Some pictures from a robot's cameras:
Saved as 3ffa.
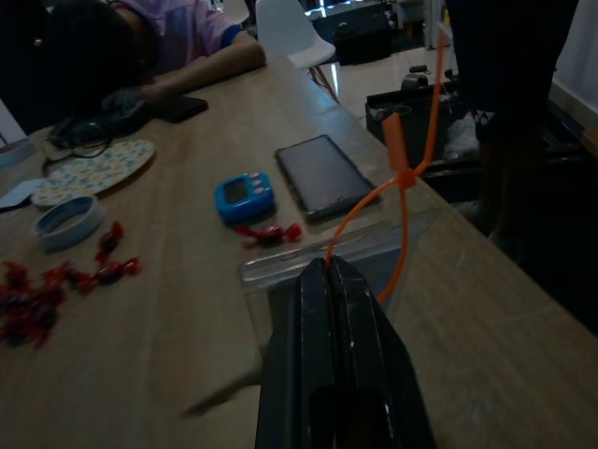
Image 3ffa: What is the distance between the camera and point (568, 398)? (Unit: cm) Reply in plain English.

Maybe 17.3 cm.

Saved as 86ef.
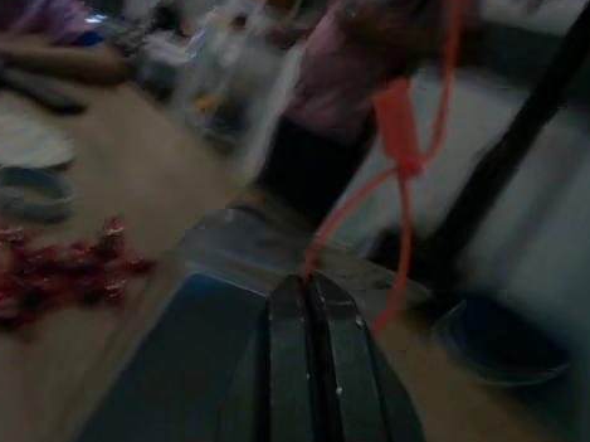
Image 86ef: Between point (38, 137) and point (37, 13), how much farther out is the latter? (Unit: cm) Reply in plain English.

Around 34.2 cm, I think.

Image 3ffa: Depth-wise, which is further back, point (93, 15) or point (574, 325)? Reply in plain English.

The farther one is point (93, 15).

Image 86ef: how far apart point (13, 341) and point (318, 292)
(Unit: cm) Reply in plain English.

They're about 32.2 cm apart.

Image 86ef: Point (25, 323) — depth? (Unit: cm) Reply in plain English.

Around 35.8 cm.

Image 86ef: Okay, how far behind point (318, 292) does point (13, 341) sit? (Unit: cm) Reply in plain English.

That's about 24.3 cm.

